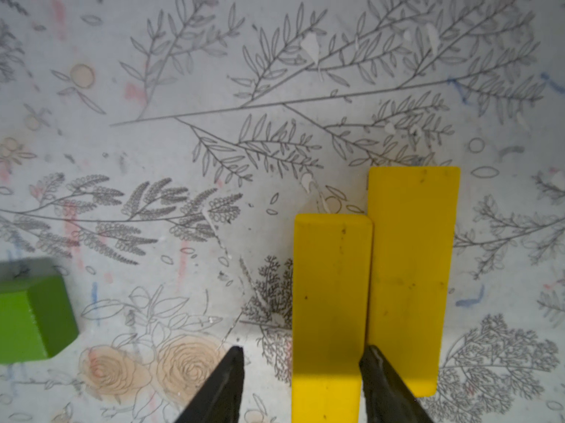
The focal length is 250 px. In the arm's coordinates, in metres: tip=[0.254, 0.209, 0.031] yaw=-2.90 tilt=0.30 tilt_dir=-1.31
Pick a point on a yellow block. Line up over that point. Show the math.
Yellow block: pixel (329, 284)
Going straight down, the gripper lands at: (304, 348)
Offset right in the picture ≈ 0.008 m
Offset up in the picture ≈ 0.026 m
Picture right, in the arm's axes = (cos(yaw), sin(yaw)) = (cos(-2.90), sin(-2.90)) = (-0.971, -0.239)
Picture up, in the arm's axes = (-sin(yaw), cos(yaw)) = (0.239, -0.971)
Move = offset right × picture right + offset up × picture up = 0.008 × (-0.971, -0.239) + 0.026 × (0.239, -0.971) = (-0.002, -0.027) m
New position = tip + move = (0.254, 0.209) + (-0.002, -0.027) = (0.252, 0.182) m
Length of the move = √((-0.002)² + (-0.027)²) = 0.027 m
Already lined up (within 0.02 m)? 0.027 ≥ 0.02, so no
